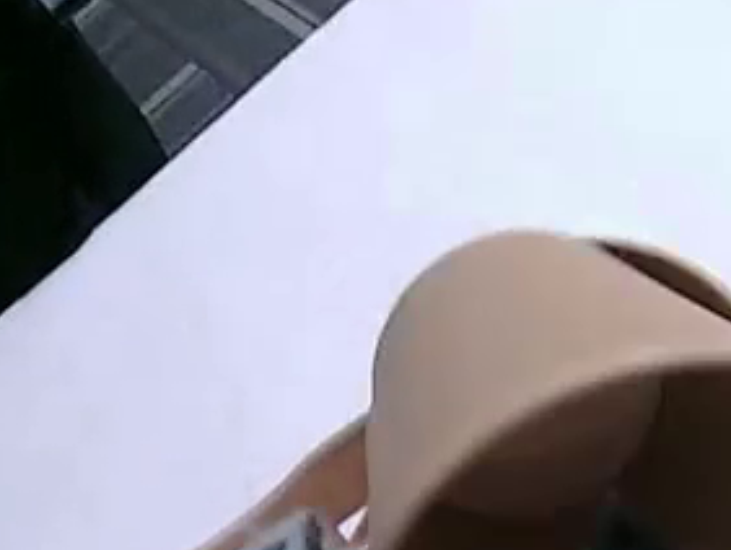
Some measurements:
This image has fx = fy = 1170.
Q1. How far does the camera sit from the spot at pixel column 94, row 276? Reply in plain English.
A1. Maybe 504mm.

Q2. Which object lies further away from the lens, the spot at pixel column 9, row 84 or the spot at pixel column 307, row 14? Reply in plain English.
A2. The spot at pixel column 307, row 14 sits farther back.

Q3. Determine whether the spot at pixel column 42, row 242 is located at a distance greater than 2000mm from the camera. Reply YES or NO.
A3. NO

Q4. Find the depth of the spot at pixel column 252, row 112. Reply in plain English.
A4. Depth: 525mm.

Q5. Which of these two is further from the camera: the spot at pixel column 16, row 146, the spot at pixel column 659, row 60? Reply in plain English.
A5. The farther one is the spot at pixel column 16, row 146.

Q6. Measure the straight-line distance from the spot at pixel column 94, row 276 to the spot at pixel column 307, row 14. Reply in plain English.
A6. Roughly 1097mm in a straight line.

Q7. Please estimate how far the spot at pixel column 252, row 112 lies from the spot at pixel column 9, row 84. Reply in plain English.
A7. ~341mm

